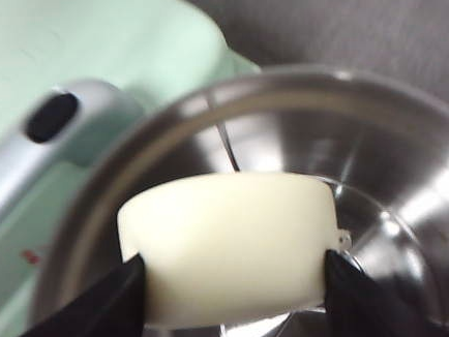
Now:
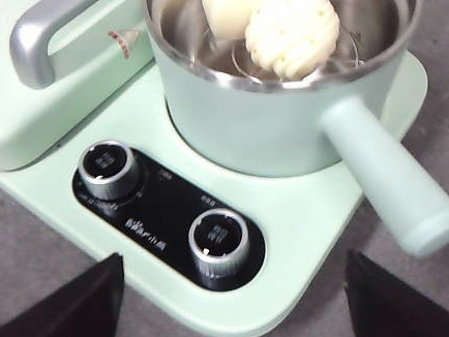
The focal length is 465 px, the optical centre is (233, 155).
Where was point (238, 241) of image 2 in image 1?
out of view
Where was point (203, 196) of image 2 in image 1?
out of view
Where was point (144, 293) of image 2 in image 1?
out of view
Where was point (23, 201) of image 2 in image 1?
out of view
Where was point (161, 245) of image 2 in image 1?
out of view
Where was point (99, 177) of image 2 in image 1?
out of view
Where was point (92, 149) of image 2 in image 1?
out of view
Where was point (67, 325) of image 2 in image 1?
on the gripper
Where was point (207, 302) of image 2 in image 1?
out of view
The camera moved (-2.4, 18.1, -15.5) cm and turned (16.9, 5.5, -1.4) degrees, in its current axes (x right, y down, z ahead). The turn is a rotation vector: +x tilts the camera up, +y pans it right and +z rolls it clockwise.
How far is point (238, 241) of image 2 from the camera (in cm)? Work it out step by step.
Same point in image 1: out of view, so can't triangulate
Depth by eye ≈ 25.0 cm
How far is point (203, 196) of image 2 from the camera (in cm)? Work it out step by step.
Same point in image 1: out of view, so can't triangulate
Depth by eye ≈ 28.6 cm
